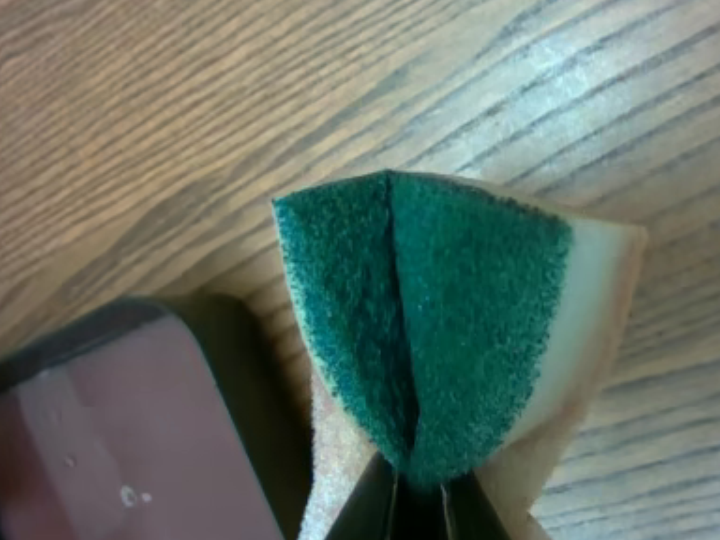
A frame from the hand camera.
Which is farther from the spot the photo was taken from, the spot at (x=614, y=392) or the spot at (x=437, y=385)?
It's the spot at (x=614, y=392).
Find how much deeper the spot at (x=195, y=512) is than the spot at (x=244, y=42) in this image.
Approximately 3.6 cm.
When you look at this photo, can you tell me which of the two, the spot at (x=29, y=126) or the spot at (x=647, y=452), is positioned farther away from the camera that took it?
The spot at (x=29, y=126).
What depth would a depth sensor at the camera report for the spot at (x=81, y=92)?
24.8 cm, roughly.
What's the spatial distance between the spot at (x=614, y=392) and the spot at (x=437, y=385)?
They're about 12.9 cm apart.
